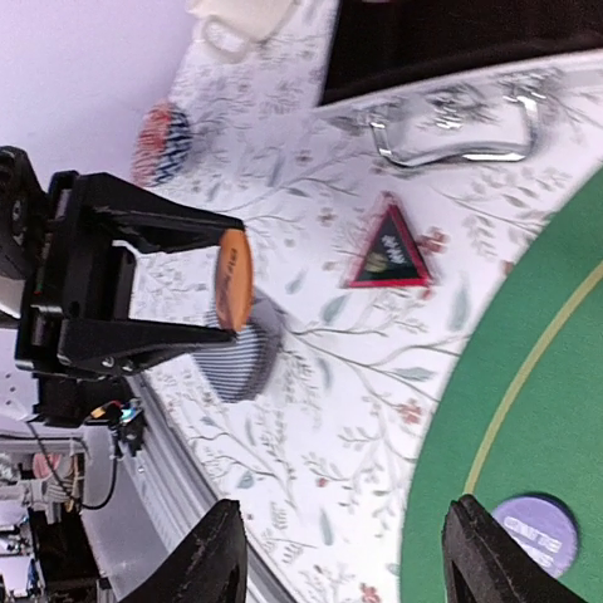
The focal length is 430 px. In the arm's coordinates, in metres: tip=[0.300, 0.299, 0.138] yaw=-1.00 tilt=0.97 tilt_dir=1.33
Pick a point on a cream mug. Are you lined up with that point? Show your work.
Cream mug: pixel (251, 21)
Spot straight below the gripper: (532, 445)
Gap right in the image: about -0.202 m
Gap up in the image: about 0.387 m
Image right, in the arm's axes = (cos(yaw), sin(yaw)) = (cos(-1.00), sin(-1.00)) = (0.540, -0.841)
Image up, in the arm's axes = (-sin(yaw), cos(yaw)) = (0.841, 0.540)
Move = gap right * image right + gap up * image up = -0.202 * (0.540, -0.841) + 0.387 * (0.841, 0.540) = (0.216, 0.379) m
Goal = tip + move = (0.300, 0.299) + (0.216, 0.379) = (0.516, 0.678) m
Distance to move = sqrt(0.216^2 + 0.379^2) = 0.436 m
Lined up (within 0.02 m)? 0.436 >= 0.02, so no
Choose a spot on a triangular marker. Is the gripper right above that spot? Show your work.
Triangular marker: pixel (391, 260)
Spot straight below the gripper: (532, 445)
Gap right in the image: about -0.076 m
Gap up in the image: about 0.104 m
Image right, in the arm's axes = (cos(yaw), sin(yaw)) = (cos(-1.00), sin(-1.00)) = (0.540, -0.841)
Image up, in the arm's axes = (-sin(yaw), cos(yaw)) = (0.841, 0.540)
Move = gap right * image right + gap up * image up = -0.076 * (0.540, -0.841) + 0.104 * (0.841, 0.540) = (0.046, 0.120) m
Goal = tip + move = (0.300, 0.299) + (0.046, 0.120) = (0.346, 0.419) m
Distance to move = sqrt(0.046^2 + 0.120^2) = 0.129 m
Lined up (within 0.02 m)? 0.129 >= 0.02, so no
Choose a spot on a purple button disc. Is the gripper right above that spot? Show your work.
Purple button disc: pixel (539, 524)
Spot straight below the gripper: (532, 445)
Gap right in the image: about 0.005 m
Gap up in the image: about -0.038 m
Image right, in the arm's axes = (cos(yaw), sin(yaw)) = (cos(-1.00), sin(-1.00)) = (0.540, -0.841)
Image up, in the arm's axes = (-sin(yaw), cos(yaw)) = (0.841, 0.540)
Move = gap right * image right + gap up * image up = 0.005 * (0.540, -0.841) + (-0.038) * (0.841, 0.540) = (-0.029, -0.025) m
Goal = tip + move = (0.300, 0.299) + (-0.029, -0.025) = (0.271, 0.274) m
Distance to move = sqrt((-0.029)^2 + (-0.025)^2) = 0.038 m
Lined up (within 0.02 m)? 0.038 >= 0.02, so no
